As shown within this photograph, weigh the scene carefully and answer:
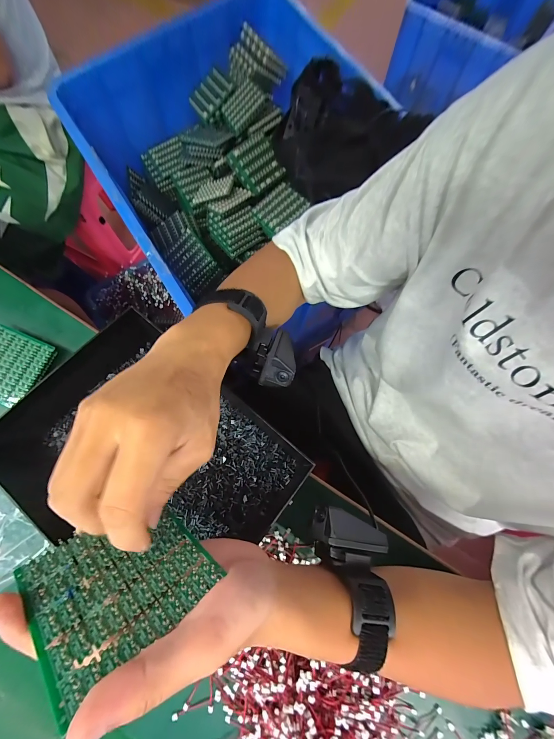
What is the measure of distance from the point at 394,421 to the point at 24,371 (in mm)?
489

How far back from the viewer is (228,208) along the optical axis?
56.7 centimetres

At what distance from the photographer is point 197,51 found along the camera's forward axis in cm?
62.0

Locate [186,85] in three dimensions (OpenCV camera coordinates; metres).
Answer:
(-0.198, -0.603, 0.651)

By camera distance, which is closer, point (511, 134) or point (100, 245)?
point (511, 134)

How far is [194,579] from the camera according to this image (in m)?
0.14

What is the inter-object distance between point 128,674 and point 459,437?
1.224ft

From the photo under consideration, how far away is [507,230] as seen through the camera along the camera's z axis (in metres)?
0.20

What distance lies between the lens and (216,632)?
4.69 inches

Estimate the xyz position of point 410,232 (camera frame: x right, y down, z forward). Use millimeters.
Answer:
(106, -106, 237)

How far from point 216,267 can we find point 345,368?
323 millimetres

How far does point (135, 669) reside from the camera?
0.10m

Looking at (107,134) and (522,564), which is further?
(107,134)

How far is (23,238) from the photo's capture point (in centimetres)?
68.4

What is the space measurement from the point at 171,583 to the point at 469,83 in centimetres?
223.4

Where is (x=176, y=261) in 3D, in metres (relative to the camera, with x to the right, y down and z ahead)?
(-0.204, -0.208, 0.572)

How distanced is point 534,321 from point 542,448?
109 mm

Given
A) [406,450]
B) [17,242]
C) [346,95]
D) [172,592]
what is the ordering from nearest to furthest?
[172,592] < [406,450] < [346,95] < [17,242]

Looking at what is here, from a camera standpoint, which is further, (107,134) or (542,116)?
(107,134)

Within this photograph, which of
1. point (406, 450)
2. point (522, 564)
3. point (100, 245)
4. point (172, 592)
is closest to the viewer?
point (172, 592)

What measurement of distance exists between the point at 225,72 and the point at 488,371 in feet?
2.65

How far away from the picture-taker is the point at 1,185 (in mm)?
638

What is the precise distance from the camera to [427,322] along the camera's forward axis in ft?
0.94
